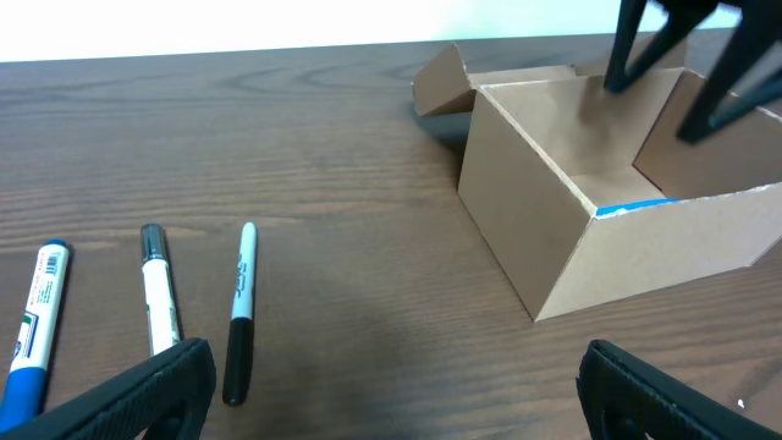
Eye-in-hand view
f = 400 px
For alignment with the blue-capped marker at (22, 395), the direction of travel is left.
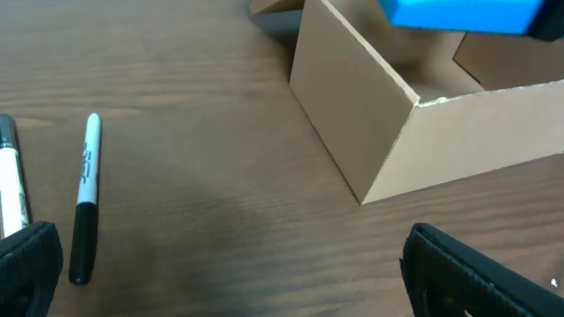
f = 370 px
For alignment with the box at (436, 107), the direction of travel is right.
